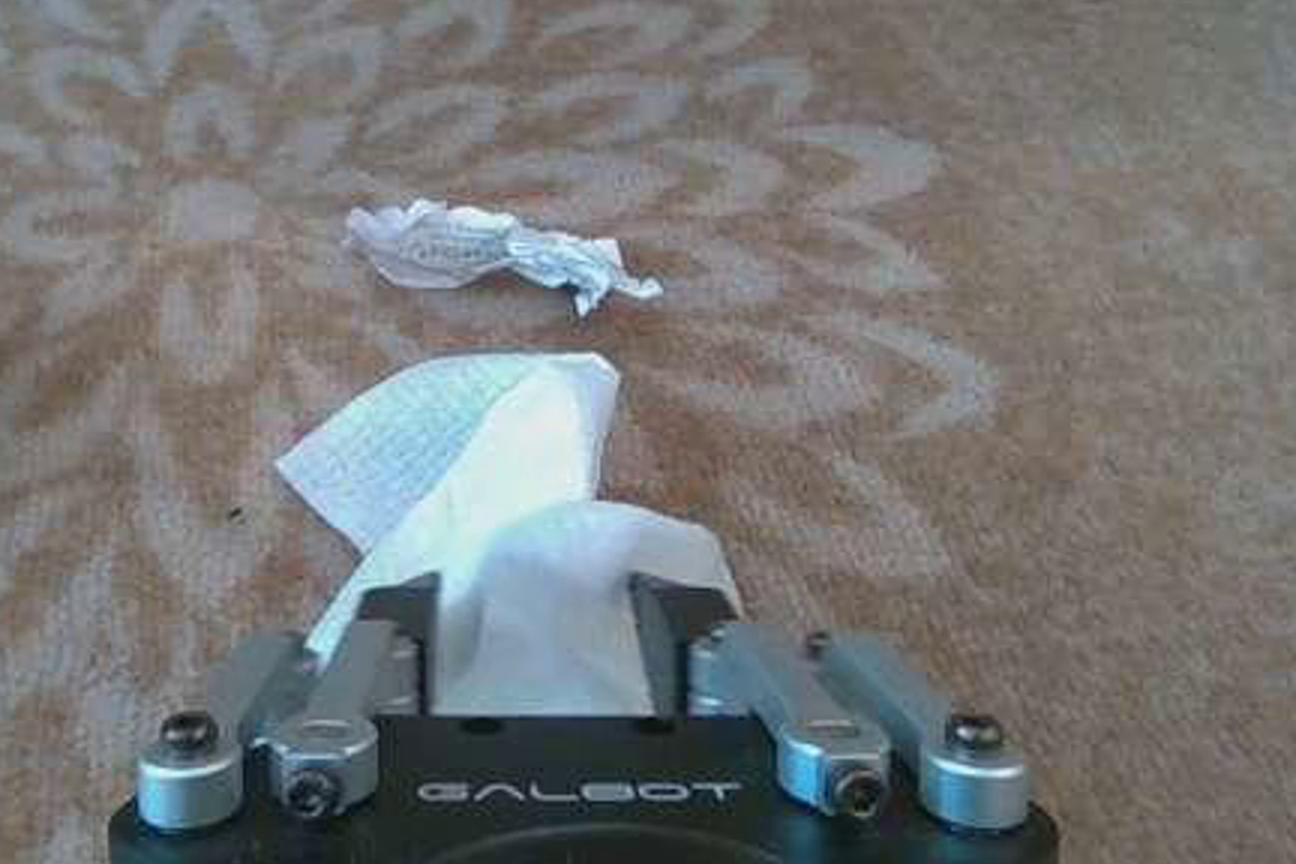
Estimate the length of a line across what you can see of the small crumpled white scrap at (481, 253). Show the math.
True size ~ 8.9 cm
Opposite edges: (349, 231), (657, 283)
Size in the image = sqrt((657 - 349)**2 + (283 - 231)**2) = 312 px
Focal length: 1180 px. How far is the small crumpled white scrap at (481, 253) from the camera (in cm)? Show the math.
Depth = focal length * true size / size in the image = 1180 * 8.9 / 312 = 33.7 cm
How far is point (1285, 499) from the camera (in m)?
0.296
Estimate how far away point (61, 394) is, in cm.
30.9
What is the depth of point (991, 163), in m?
0.385
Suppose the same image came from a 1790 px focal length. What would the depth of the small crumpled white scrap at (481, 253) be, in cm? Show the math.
Depth = focal length * true size / size in the image = 1790 * 8.9 / 312 = 51.1 cm
